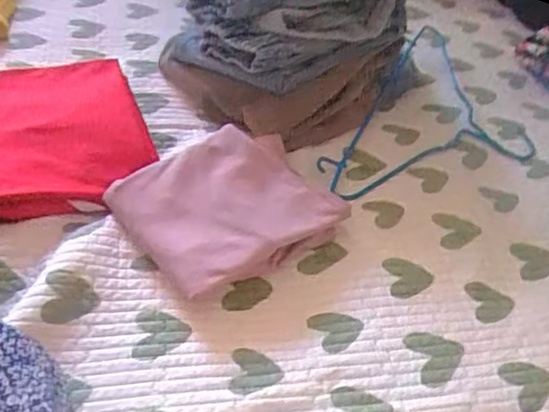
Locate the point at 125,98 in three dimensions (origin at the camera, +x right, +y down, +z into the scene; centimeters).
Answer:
(-17.3, -12.4, 70.5)

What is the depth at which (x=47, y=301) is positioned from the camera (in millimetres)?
497

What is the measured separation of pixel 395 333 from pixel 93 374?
0.254 metres

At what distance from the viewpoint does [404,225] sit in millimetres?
632

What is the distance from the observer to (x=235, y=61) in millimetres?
684

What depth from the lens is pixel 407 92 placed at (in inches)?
31.65

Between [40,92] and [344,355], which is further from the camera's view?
[40,92]

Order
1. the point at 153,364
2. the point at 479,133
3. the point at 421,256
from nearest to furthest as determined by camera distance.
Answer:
the point at 153,364
the point at 421,256
the point at 479,133

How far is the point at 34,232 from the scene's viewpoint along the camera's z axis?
1.863 ft

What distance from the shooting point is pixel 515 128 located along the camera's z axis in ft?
2.582

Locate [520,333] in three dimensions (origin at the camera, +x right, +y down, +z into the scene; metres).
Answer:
(0.218, 0.113, 0.552)

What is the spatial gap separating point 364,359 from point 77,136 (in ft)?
1.184

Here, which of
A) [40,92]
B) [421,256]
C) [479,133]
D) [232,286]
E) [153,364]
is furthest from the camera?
[479,133]

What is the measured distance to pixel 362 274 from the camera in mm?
579

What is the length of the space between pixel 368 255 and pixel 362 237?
0.022 meters

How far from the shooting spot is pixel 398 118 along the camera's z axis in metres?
0.761

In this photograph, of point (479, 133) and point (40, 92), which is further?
point (479, 133)

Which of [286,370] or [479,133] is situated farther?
[479,133]

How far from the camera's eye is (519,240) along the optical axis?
24.94 inches

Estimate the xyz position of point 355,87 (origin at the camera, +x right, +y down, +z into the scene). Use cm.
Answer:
(9.8, -14.3, 74.1)

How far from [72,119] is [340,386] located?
384mm

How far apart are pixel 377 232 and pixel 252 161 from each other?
0.144 metres

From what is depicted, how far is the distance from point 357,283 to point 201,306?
0.489 feet
